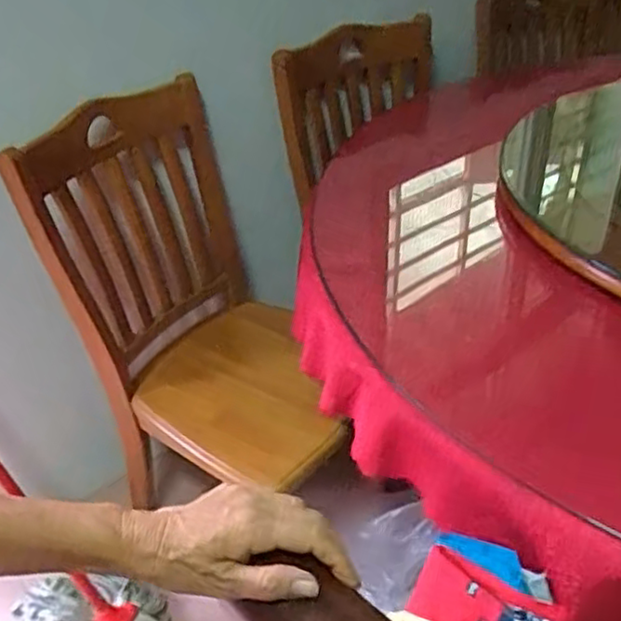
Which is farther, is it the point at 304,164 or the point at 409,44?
the point at 304,164

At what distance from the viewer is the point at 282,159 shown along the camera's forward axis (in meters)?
1.50

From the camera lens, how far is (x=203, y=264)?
4.361 feet

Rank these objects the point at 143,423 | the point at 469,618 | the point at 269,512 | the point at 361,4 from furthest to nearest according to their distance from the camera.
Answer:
the point at 361,4, the point at 143,423, the point at 469,618, the point at 269,512

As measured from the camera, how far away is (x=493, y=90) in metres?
1.34

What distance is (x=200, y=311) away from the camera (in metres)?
1.35

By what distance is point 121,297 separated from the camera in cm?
118.6

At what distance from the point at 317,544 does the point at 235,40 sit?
1.27 meters

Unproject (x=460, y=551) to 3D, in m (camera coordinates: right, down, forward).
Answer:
(0.149, 0.238, 0.661)

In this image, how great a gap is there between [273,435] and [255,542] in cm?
69.1

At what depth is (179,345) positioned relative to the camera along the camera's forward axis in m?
1.26

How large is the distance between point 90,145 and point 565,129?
1.80 meters

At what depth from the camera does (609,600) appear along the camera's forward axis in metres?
0.58

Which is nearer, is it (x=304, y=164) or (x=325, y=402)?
(x=325, y=402)

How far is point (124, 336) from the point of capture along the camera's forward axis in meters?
1.18

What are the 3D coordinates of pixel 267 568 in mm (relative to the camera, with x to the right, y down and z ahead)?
(-26, 157, 409)

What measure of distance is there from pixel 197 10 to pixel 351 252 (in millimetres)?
690

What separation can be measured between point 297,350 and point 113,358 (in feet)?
1.06

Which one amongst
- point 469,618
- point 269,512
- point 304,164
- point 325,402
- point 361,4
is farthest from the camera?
point 304,164

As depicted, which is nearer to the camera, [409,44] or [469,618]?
[469,618]

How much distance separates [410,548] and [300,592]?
23.98 inches

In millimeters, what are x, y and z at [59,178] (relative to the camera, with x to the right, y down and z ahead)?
(-387, -203, 1041)

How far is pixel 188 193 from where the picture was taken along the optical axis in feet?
4.23
